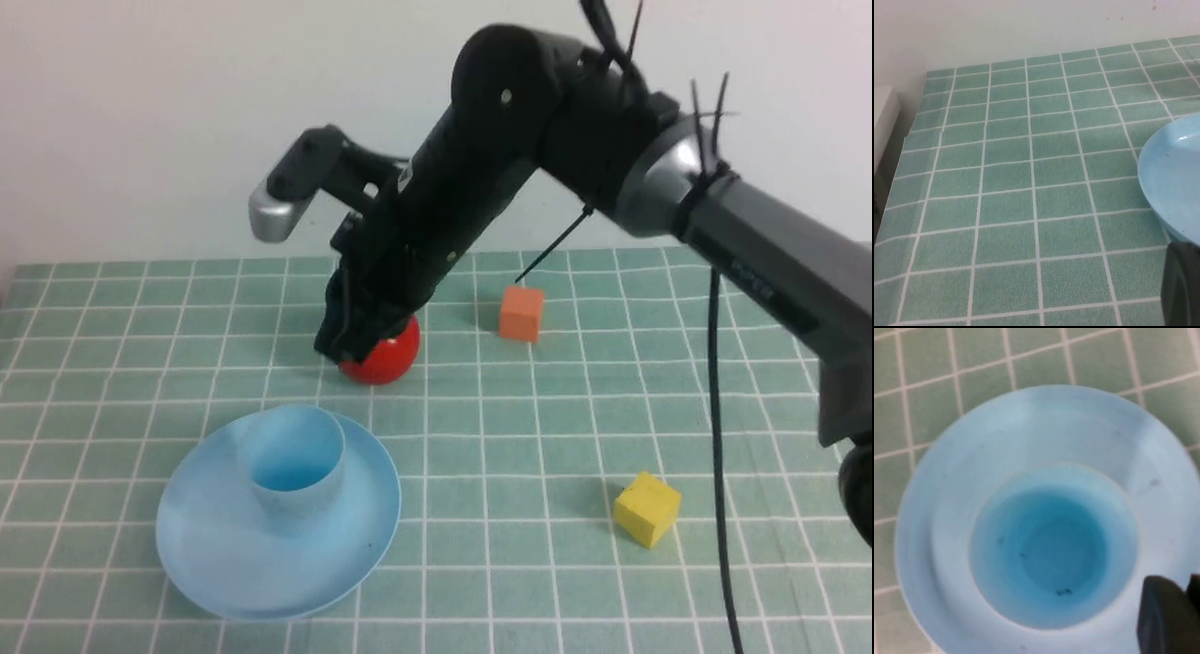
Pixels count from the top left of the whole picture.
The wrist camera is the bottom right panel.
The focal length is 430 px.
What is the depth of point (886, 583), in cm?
30.5
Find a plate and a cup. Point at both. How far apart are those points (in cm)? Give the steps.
Plate: at (945, 490), depth: about 30.4 cm
Cup: at (1051, 547), depth: about 29.0 cm
Difference across the image: about 8.3 cm
Depth difference = 30.4 - 29.0 = 1.4 cm
Distance = sqrt(difference across the image^2 + depth difference^2) = sqrt(8.3^2 + 1.4^2) = 8.4 cm
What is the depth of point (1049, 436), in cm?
29.6
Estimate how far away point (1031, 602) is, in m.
0.283
